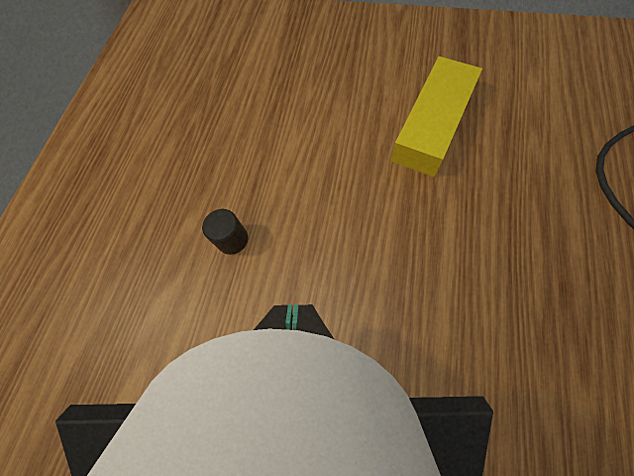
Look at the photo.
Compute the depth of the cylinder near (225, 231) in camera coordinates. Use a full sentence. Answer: The range from the camera to the cylinder near (225, 231) is 19.3 cm.
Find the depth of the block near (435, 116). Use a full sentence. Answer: The block near (435, 116) lies at roughly 21.9 cm from the camera.
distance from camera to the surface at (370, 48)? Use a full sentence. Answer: The camera is separated from the surface at (370, 48) by 27.6 cm.
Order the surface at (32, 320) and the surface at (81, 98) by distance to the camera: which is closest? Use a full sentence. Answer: Looking at the surface at (32, 320) and the surface at (81, 98), the camera sits closer to the surface at (32, 320).
